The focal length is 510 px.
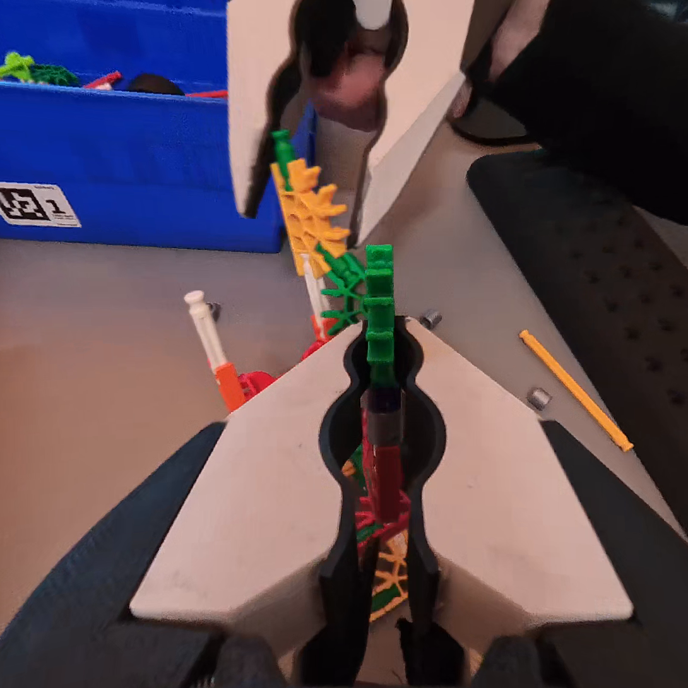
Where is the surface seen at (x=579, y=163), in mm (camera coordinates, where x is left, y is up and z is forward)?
(-172, 127, 363)

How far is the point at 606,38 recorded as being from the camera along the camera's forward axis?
293 mm

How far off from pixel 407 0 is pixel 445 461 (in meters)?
0.153

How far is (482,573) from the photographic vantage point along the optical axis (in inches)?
2.54

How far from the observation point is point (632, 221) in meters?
0.331

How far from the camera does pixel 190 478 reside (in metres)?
0.084

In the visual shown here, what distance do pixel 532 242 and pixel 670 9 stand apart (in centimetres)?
331.1

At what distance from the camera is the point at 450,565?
0.217ft

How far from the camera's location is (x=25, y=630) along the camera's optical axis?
0.063 metres

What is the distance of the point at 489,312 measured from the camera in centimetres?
30.6

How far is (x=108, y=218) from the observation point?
30.4 cm

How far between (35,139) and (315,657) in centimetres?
26.4

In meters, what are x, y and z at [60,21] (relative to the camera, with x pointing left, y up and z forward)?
(0.201, 0.230, 0.405)

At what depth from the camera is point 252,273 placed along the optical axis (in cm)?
31.7

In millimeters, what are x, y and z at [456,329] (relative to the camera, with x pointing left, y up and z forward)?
(-69, 6, 298)
